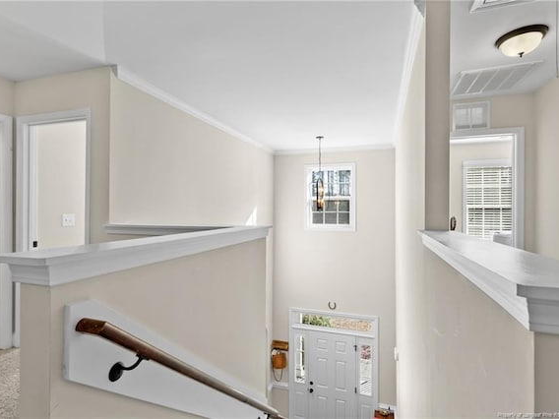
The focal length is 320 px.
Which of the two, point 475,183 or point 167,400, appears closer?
point 167,400

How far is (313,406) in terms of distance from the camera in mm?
6106

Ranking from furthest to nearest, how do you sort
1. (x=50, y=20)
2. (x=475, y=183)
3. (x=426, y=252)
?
(x=475, y=183) > (x=50, y=20) > (x=426, y=252)

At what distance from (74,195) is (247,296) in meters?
2.56

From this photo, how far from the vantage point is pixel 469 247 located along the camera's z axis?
3.47 feet

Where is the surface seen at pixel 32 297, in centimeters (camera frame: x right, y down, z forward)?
(-78, 28, 104)

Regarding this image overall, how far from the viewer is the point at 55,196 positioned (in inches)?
141

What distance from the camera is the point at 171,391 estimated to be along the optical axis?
1.62 m

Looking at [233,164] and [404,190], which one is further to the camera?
[233,164]

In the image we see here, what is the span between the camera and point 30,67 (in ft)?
9.48

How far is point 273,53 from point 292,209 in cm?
422

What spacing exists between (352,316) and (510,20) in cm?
510

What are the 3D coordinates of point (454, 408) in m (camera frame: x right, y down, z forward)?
(0.65, 0.74, 1.18)

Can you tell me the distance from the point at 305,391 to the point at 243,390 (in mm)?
4405

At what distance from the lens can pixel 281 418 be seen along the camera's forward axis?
2.46 meters

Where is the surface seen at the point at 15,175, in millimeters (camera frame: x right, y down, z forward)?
(-2487, -320, 3112)

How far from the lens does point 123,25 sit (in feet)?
7.52

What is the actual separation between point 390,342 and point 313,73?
192 inches

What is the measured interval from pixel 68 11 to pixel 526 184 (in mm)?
4331

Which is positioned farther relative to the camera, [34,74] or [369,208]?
[369,208]

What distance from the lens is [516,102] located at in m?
3.34

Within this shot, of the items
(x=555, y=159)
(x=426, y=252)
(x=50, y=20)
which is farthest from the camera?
(x=555, y=159)

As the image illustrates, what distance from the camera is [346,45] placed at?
248cm
